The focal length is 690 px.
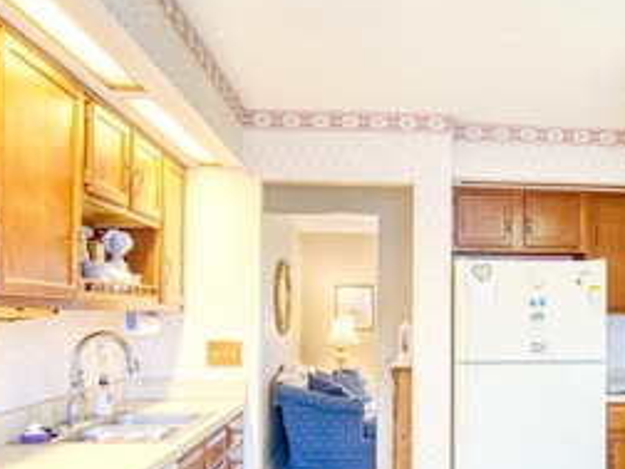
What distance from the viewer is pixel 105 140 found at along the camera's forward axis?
2.69m

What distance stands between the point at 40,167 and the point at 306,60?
1.23 meters

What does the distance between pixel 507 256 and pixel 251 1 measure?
7.41 ft

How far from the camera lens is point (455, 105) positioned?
348cm

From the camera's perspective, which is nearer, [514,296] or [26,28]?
[26,28]

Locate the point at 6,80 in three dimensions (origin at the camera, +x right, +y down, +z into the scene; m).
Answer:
(-0.75, -0.37, 2.00)

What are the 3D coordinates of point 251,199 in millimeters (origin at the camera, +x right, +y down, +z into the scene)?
(-275, -160, 3727)

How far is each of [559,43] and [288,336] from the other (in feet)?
15.1

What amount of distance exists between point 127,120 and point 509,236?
223 cm

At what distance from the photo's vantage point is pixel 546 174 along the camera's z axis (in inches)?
149

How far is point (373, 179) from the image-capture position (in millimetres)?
3670

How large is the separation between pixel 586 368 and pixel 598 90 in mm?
1380

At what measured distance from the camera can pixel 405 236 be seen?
4.71 m

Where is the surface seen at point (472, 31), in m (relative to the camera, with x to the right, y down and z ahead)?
(0.61, -0.74, 2.60)

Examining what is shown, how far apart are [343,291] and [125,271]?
517 centimetres

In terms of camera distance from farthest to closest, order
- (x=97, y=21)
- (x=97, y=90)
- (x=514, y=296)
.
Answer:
(x=514, y=296) > (x=97, y=90) > (x=97, y=21)

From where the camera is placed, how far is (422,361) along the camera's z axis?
3.50 m

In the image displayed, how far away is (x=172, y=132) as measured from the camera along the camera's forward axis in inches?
123

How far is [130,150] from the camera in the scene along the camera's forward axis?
2923 mm

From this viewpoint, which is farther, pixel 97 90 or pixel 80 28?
pixel 97 90

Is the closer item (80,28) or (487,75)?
(80,28)

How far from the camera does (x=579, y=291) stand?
339 centimetres

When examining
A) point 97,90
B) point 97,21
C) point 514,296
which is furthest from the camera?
point 514,296
